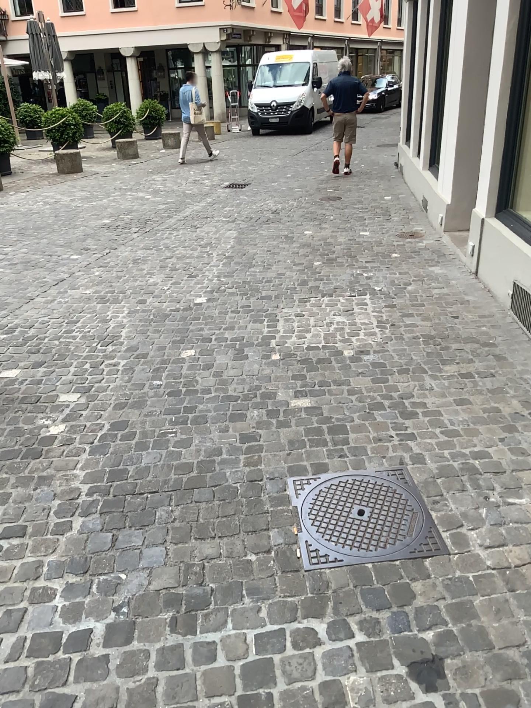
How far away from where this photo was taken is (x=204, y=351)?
3.81 meters

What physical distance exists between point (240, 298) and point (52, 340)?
143 centimetres

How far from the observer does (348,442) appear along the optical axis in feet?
9.06

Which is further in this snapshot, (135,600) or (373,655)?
(135,600)

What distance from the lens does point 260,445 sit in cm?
279

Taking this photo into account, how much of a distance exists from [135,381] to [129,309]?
124 centimetres

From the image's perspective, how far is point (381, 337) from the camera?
380 cm

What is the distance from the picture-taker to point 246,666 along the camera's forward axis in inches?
67.8

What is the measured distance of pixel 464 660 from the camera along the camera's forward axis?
169 cm

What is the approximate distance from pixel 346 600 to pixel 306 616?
0.14 m

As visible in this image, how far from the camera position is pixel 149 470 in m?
2.66

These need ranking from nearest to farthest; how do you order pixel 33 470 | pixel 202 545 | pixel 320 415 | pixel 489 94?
1. pixel 202 545
2. pixel 33 470
3. pixel 320 415
4. pixel 489 94

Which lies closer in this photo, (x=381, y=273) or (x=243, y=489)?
(x=243, y=489)

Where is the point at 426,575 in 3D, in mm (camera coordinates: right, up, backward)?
(548, -776, -1993)

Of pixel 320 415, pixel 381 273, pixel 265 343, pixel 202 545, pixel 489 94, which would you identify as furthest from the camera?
pixel 381 273

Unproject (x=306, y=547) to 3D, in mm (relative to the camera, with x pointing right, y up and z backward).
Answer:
(155, -734, -2143)

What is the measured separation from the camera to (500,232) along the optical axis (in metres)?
4.27

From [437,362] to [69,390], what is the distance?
215 centimetres

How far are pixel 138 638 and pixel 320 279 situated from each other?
137 inches

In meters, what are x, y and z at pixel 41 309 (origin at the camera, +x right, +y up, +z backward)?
(-1.77, 0.29, -4.68)

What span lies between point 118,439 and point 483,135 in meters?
3.51

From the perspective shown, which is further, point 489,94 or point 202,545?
point 489,94

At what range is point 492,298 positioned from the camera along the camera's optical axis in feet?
13.9
